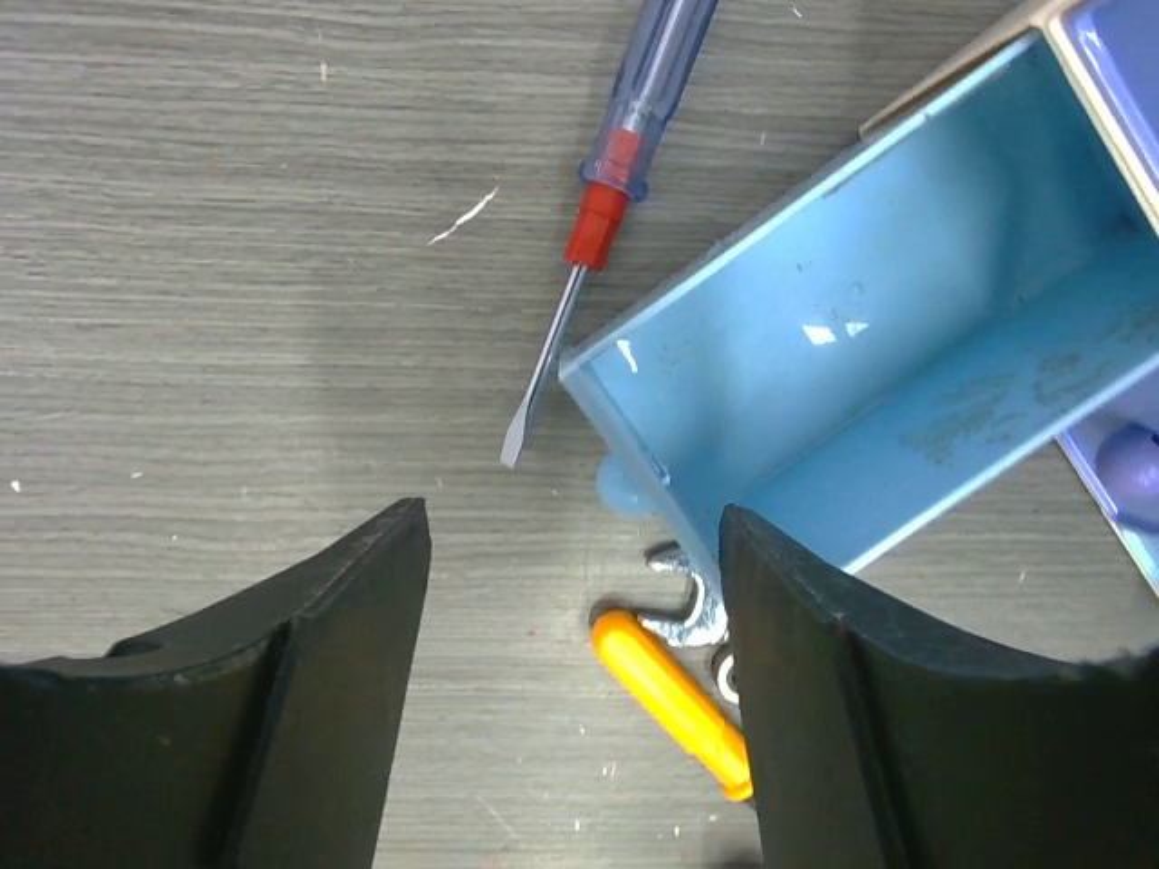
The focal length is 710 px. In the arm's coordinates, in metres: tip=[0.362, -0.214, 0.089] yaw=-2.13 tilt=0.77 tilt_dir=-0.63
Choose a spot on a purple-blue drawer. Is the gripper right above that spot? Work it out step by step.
Purple-blue drawer: at (1112, 31)
Going straight down, the gripper lands at: (555, 464)
Offset right in the picture ≈ 0.093 m
Offset up in the picture ≈ 0.091 m
Picture right, in the arm's axes = (cos(yaw), sin(yaw)) = (cos(-2.13), sin(-2.13)) = (-0.531, -0.848)
Picture up, in the arm's axes = (-sin(yaw), cos(yaw)) = (0.848, -0.531)
Move = offset right × picture right + offset up × picture up = 0.093 × (-0.531, -0.848) + 0.091 × (0.848, -0.531) = (0.028, -0.127) m
Goal = tip + move = (0.362, -0.214) + (0.028, -0.127) = (0.390, -0.341) m
Length of the move = √(0.028² + (-0.127)²) = 0.130 m
Lined up (within 0.02 m)? 0.130 ≥ 0.02, so no
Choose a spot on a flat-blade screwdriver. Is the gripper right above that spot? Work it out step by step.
Flat-blade screwdriver: at (670, 31)
Going straight down, the gripper lands at: (555, 464)
Offset right in the picture ≈ 0.029 m
Offset up in the picture ≈ 0.120 m
Picture right, in the arm's axes = (cos(yaw), sin(yaw)) = (cos(-2.13), sin(-2.13)) = (-0.531, -0.848)
Picture up, in the arm's axes = (-sin(yaw), cos(yaw)) = (0.848, -0.531)
Move = offset right × picture right + offset up × picture up = 0.029 × (-0.531, -0.848) + 0.120 × (0.848, -0.531) = (0.086, -0.088) m
Goal = tip + move = (0.362, -0.214) + (0.086, -0.088) = (0.448, -0.302) m
Length of the move = √(0.086² + (-0.088)²) = 0.123 m
Lined up (within 0.02 m)? 0.123 ≥ 0.02, so no
